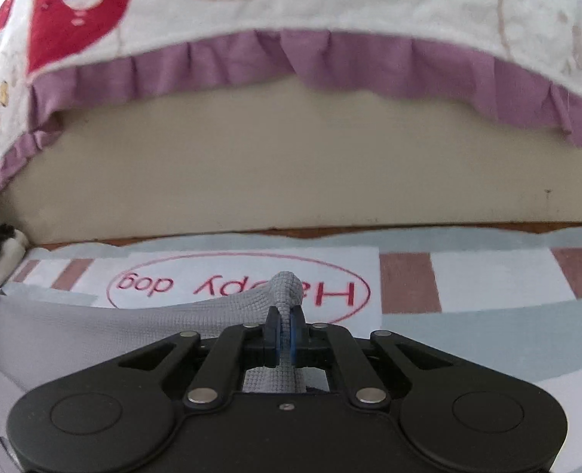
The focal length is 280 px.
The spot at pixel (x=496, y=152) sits 0.213 m from the camera.
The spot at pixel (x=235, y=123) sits 0.239 m from the camera.
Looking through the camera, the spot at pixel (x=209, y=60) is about 0.197 m away.
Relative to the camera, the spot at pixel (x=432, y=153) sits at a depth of 0.228 m.
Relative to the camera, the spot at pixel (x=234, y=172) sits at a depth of 0.270 m.
